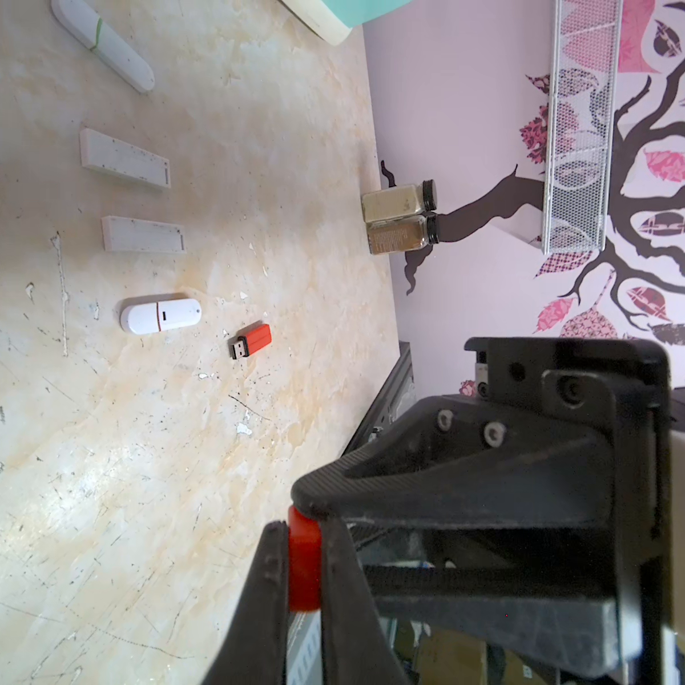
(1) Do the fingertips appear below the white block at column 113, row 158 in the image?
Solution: yes
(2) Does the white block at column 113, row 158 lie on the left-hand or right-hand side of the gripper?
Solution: left
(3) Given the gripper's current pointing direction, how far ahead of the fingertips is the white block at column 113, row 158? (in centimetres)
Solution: 17.0
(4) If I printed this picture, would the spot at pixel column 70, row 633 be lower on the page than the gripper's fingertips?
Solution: yes
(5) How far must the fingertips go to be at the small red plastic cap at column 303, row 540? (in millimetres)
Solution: 12
